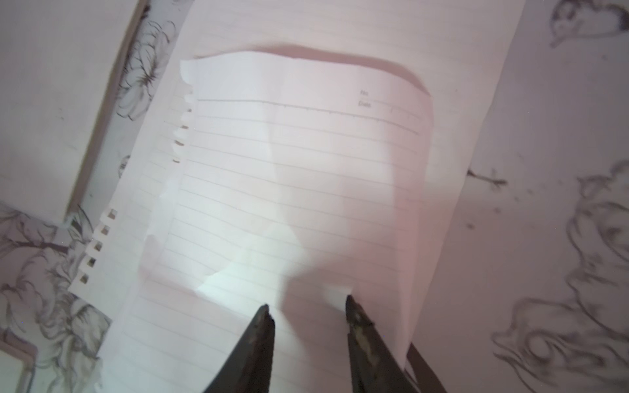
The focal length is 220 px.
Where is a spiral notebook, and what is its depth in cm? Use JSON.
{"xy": [285, 198], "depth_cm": 11.1}
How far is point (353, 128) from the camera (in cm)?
10.8
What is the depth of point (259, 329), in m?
0.078
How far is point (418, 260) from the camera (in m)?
0.096
